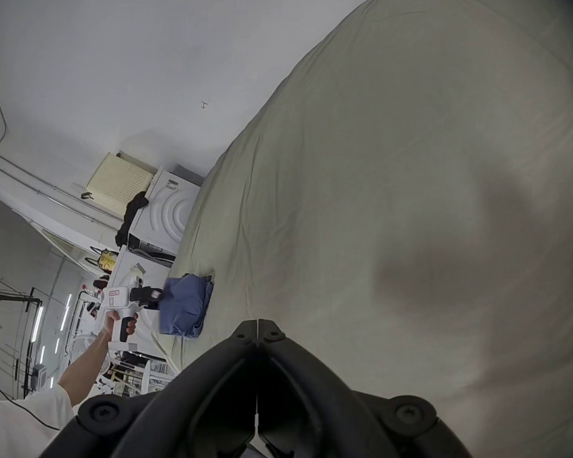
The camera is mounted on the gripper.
Q: Range to the point at [124, 178] (inches)?
A: 53.9 in
Q: From this vantage point, how far off is the point at [382, 312] (inches)?
A: 6.6 in
Q: What is the Euclidean distance between the point at [183, 282] and the point at [416, 70] (inches)?
A: 25.5 in
Q: What's the range from the camera to the point at [332, 385] (inches)?
A: 2.3 in
Q: Looking at this photo, what's the depth of the point at [183, 282] (inches)?
A: 20.7 in
Q: The point at [416, 70] vs the point at [208, 268], which is nearer the lens?
A: the point at [416, 70]
Q: Need depth of the point at [268, 254] from the camera. I need it in inches.
A: 13.8 in
